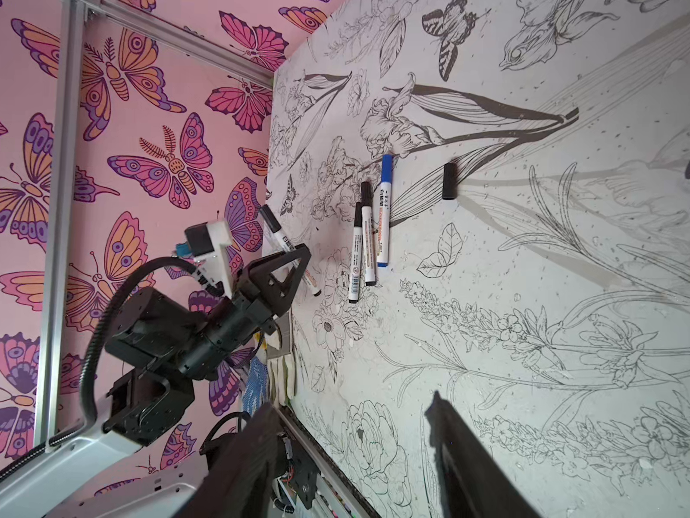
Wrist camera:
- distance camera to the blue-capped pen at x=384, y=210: 372 mm
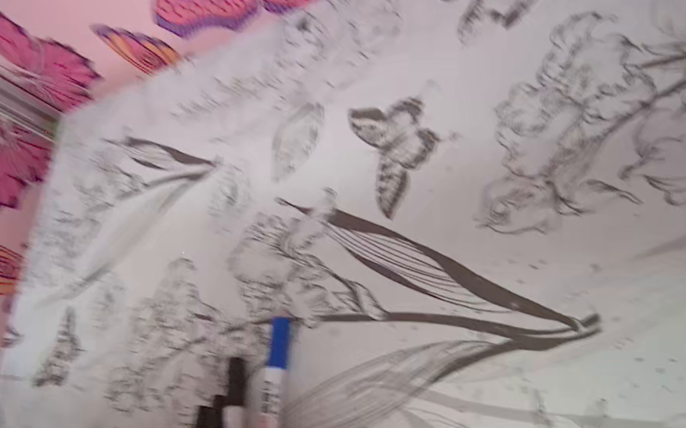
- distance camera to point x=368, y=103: 412 mm
